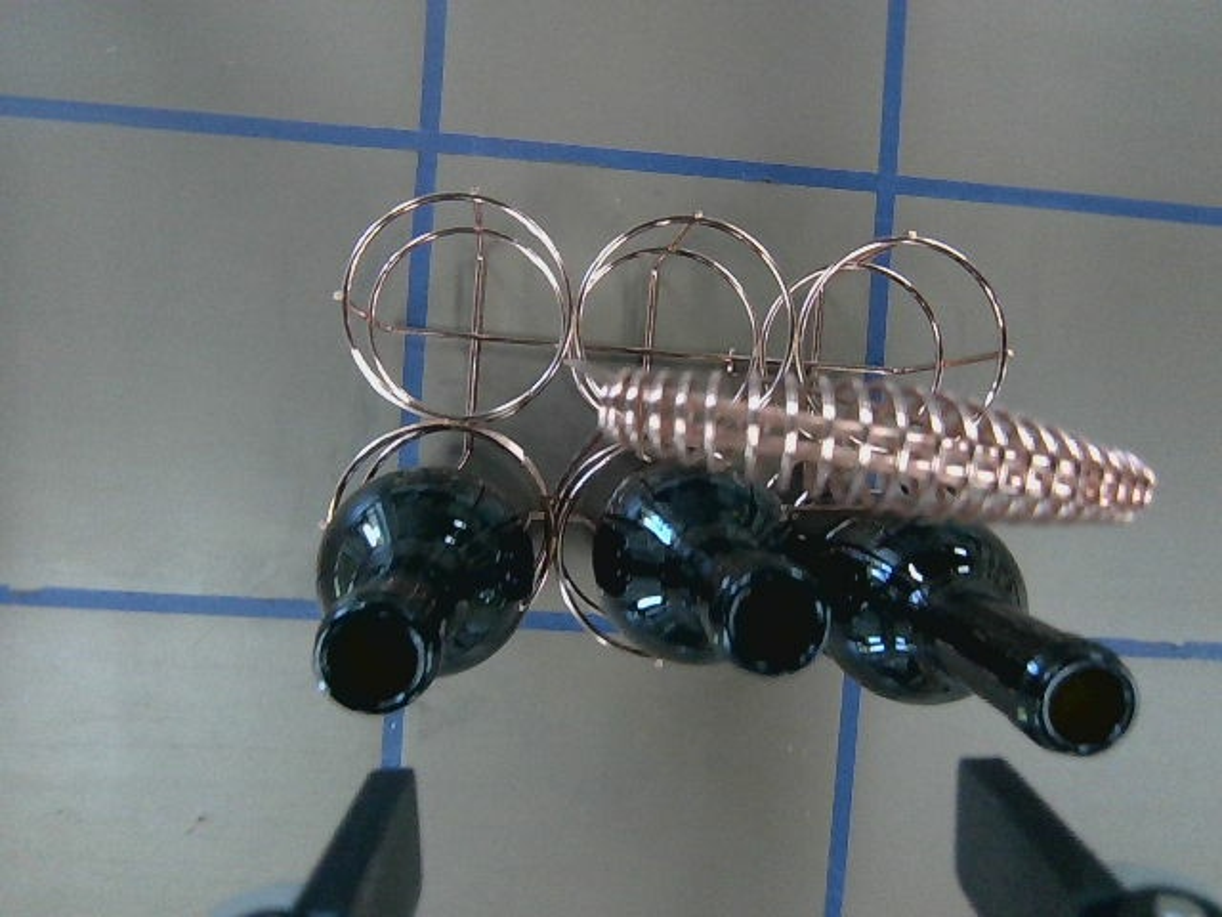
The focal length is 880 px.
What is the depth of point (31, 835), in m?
0.435
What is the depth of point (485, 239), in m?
0.442
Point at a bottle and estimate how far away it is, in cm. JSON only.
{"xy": [405, 526], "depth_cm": 27.3}
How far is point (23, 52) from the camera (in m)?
0.421
